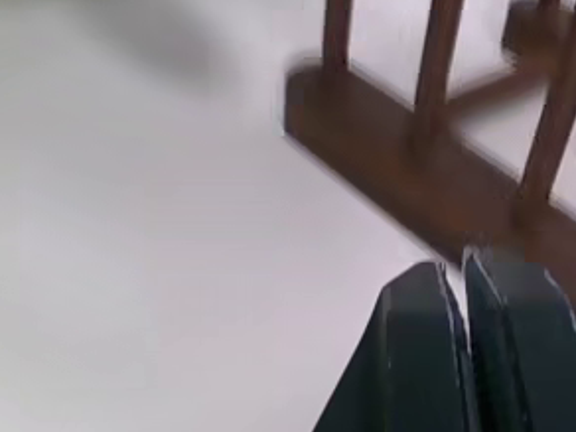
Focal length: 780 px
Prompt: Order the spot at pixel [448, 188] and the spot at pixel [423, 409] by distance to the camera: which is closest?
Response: The spot at pixel [423, 409]

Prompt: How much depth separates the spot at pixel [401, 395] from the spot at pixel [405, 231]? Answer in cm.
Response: 13.0 centimeters

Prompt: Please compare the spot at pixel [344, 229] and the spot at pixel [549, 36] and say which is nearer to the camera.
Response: The spot at pixel [344, 229]

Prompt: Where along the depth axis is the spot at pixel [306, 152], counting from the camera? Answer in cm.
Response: 22.2 centimeters

